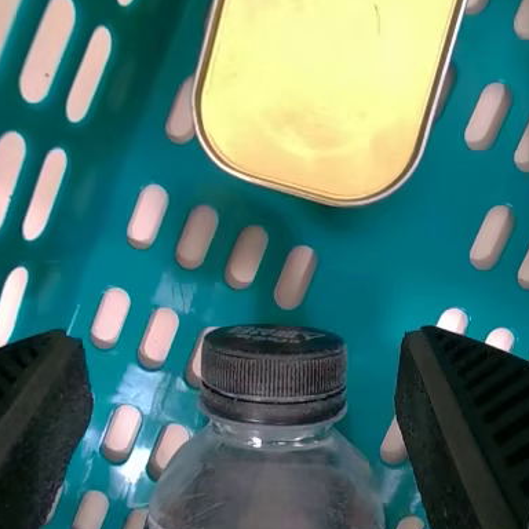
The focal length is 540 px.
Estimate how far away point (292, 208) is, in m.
0.18
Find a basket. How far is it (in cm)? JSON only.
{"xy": [30, 190], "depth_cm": 13.7}
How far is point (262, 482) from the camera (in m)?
0.13
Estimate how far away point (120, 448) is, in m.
0.19
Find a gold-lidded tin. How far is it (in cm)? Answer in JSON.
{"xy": [323, 66], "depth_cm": 12.4}
